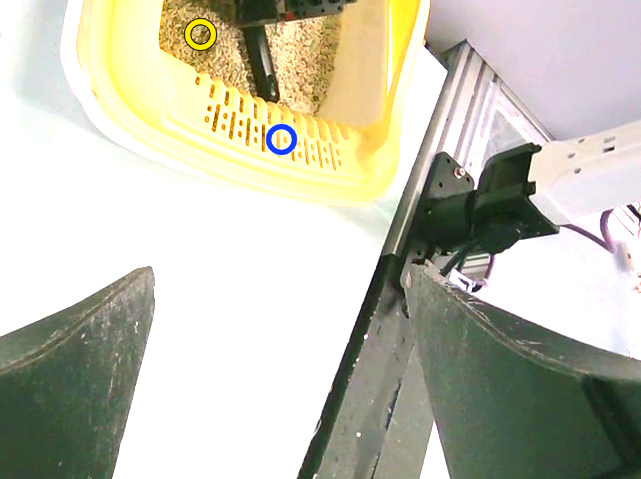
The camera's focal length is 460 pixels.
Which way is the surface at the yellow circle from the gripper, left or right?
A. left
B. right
A
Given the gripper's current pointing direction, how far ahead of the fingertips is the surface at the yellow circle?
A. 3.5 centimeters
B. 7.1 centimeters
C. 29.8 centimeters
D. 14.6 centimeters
C
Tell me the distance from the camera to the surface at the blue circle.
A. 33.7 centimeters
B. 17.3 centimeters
A
